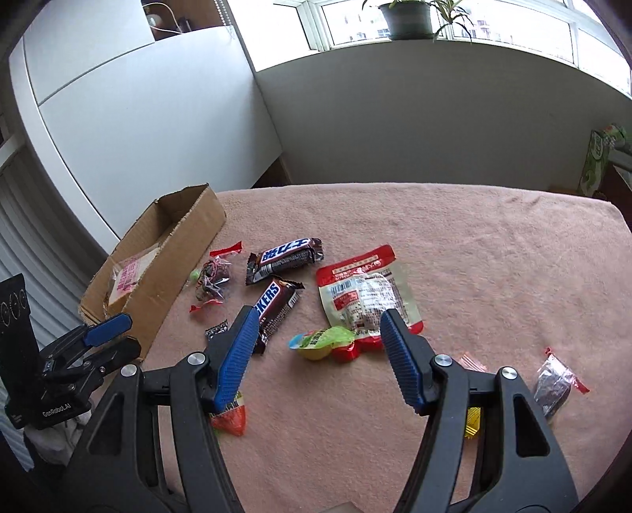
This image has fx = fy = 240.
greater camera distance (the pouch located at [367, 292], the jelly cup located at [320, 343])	pouch
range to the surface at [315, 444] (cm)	12.9
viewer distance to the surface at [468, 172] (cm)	63.9
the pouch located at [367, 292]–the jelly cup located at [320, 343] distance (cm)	5.9
